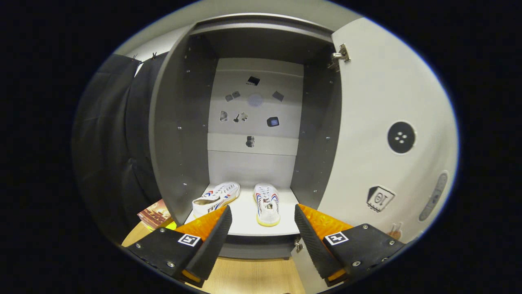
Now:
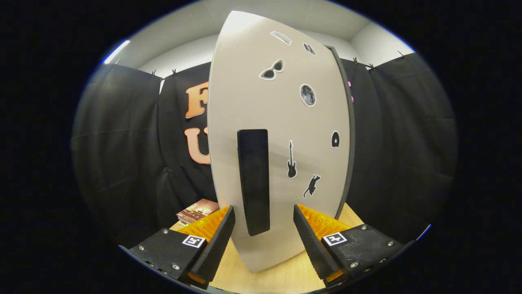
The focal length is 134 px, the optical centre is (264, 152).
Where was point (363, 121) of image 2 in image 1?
hidden
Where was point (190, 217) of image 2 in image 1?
[150, 219]
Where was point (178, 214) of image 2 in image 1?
[139, 215]
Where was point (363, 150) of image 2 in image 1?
hidden
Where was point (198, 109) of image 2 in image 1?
hidden
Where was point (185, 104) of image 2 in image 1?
[152, 89]
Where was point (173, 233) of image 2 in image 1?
on the gripper
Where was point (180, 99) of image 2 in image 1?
[151, 82]
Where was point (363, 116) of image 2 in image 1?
hidden
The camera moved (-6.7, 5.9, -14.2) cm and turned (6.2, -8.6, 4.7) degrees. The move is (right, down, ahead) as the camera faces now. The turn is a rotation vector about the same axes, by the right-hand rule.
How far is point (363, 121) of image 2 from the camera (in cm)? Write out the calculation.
Match in image 1: hidden, so can't triangulate
Estimated depth ≈ 72.1 cm
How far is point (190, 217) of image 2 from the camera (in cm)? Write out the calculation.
Match in image 1: (150, 219)
Lens distortion: too large to triangulate
Estimated depth ≈ 52.6 cm
